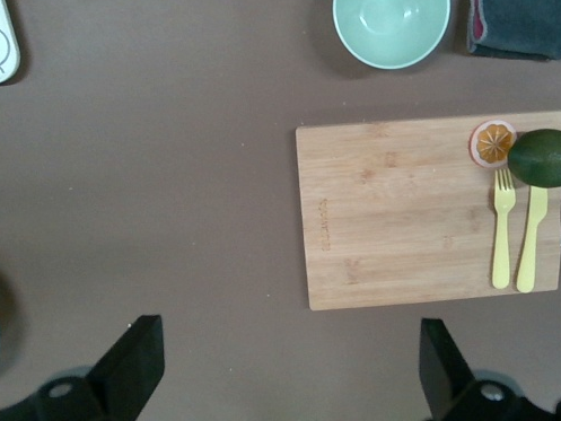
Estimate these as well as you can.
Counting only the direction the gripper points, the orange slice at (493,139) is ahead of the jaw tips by 0.357m.
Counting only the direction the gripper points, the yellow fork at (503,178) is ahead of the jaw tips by 0.362m.
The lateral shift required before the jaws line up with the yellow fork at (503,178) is 0.231m to the right.
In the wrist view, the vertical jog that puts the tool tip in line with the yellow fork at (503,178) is 0.007m up.
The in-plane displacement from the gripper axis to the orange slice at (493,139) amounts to 0.214m to the right and 0.055m up.
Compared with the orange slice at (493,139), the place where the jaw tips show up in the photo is lower.
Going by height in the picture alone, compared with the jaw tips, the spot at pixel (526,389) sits lower.
